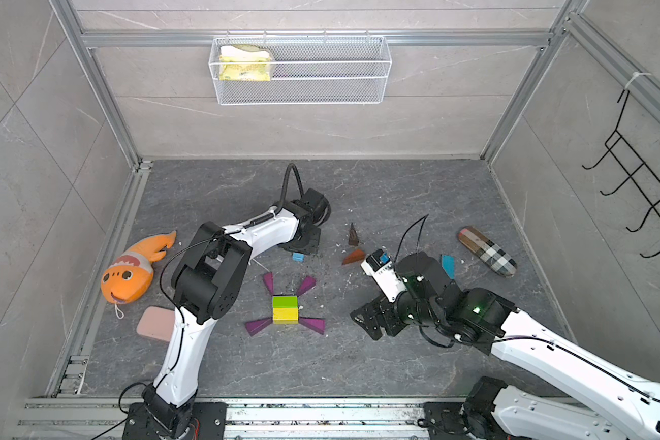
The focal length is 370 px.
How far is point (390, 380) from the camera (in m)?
0.807
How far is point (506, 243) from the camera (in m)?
1.026
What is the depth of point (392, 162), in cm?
122.0
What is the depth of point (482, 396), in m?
0.674
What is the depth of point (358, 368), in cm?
82.3
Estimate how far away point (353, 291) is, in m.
0.941
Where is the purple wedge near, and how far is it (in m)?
(254, 326), 0.858 m
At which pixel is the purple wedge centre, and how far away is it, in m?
(318, 324), 0.865 m
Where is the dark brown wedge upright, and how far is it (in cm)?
(353, 240), 100.4 cm
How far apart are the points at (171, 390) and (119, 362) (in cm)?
27.5
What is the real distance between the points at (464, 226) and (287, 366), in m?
0.624
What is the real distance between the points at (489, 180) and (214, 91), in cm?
90.1
